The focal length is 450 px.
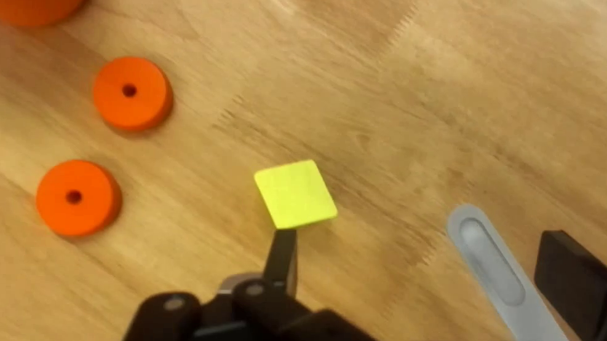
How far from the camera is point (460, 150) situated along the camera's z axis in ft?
0.809

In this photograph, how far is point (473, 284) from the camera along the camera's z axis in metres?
0.237

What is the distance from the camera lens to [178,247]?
0.233 meters

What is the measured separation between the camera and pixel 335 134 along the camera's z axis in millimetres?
244

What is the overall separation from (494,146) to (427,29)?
76 mm

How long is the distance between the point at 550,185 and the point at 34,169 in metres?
0.274

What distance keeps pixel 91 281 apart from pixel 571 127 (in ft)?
0.891

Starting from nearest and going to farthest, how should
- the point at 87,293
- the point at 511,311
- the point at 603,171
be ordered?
the point at 511,311, the point at 87,293, the point at 603,171

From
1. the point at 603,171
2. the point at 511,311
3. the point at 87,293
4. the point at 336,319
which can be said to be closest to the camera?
the point at 336,319

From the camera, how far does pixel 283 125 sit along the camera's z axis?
24.4 cm

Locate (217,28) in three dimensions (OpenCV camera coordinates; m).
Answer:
(-0.045, -0.076, 0.248)

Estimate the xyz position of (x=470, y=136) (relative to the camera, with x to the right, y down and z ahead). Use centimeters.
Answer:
(9.4, -1.9, 24.8)

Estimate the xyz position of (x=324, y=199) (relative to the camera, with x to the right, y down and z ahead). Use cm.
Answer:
(1.0, 1.4, 20.5)

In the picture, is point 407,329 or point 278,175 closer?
point 278,175

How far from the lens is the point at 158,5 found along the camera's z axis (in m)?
0.248

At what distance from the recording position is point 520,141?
24.9 cm

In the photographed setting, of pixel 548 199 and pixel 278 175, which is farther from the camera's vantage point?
pixel 548 199

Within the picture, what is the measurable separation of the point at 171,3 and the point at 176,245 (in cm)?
12.7

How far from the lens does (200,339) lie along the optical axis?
0.106 meters

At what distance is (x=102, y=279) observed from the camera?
0.229 m

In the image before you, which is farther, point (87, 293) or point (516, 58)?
point (516, 58)

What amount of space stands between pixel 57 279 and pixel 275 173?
0.122 m

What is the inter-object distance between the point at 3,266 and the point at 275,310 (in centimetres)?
18.7
